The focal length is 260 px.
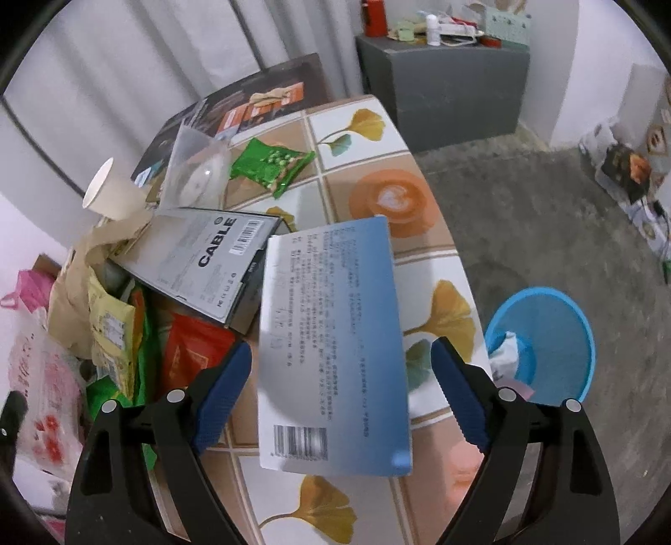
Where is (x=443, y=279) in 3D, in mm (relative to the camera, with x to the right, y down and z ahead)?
(62, 2, 153)

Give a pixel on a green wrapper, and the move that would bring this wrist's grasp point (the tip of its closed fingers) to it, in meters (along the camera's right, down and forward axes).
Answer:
(269, 164), offset (-0.063, -0.130, 0.068)

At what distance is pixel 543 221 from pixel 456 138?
41.5 centimetres

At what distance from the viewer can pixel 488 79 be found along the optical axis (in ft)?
1.79

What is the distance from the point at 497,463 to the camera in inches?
1.65

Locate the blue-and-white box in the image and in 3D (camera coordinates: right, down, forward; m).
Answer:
(331, 336), at (-0.005, 0.027, 0.114)

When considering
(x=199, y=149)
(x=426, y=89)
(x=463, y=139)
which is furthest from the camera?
(x=463, y=139)

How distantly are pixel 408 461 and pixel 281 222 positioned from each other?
0.15 m

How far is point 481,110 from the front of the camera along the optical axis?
2.168ft

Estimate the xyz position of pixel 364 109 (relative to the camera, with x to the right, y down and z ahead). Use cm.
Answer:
(2.2, -17.1, 22.7)

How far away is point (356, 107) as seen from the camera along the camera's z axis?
22.9 centimetres

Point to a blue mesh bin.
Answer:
[581, 340]

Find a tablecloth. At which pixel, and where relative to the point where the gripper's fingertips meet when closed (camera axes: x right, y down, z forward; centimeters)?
(383, 155), offset (3.3, -13.8, 7.2)

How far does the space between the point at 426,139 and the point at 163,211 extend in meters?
0.82

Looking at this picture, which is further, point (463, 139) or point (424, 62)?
point (463, 139)

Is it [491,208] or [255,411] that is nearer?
[255,411]

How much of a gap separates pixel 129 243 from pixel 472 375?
27.6 cm

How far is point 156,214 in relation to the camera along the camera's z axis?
0.19m

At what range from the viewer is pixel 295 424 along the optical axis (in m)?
0.10

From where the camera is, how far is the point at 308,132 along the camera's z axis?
0.23m

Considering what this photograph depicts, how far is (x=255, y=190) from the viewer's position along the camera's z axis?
0.21 metres
